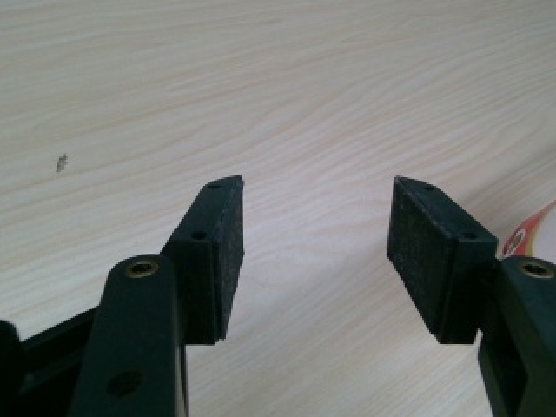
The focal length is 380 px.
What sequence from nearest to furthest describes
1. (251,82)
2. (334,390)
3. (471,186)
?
(334,390) → (471,186) → (251,82)

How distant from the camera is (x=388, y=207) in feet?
0.850

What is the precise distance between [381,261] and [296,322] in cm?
6.8

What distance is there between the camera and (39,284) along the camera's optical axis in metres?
0.205

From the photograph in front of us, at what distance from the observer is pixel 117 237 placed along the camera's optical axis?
226 mm

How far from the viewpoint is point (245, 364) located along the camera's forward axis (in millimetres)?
192

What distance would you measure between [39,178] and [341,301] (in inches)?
7.99

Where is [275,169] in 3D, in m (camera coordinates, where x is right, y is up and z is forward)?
(-0.001, 0.028, 0.268)

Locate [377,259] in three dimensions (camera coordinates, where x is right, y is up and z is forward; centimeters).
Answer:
(6.3, -3.2, 23.5)

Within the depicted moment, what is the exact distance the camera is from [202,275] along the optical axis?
0.265 feet

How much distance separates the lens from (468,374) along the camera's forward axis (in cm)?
19.9

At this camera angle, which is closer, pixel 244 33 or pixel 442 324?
pixel 442 324

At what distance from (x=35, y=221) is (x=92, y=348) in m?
0.206

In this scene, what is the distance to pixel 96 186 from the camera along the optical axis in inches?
9.61

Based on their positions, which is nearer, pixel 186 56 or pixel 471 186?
pixel 471 186

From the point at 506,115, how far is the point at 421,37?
0.129 metres

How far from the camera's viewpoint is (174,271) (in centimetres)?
7.4

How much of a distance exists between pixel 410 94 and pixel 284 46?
0.416 ft

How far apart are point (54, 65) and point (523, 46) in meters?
0.473

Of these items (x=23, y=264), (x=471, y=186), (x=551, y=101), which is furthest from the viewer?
(x=551, y=101)

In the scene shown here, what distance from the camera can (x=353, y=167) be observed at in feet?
0.907

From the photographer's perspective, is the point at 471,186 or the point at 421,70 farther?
the point at 421,70

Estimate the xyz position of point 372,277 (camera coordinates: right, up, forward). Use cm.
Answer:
(5.8, -4.2, 22.7)
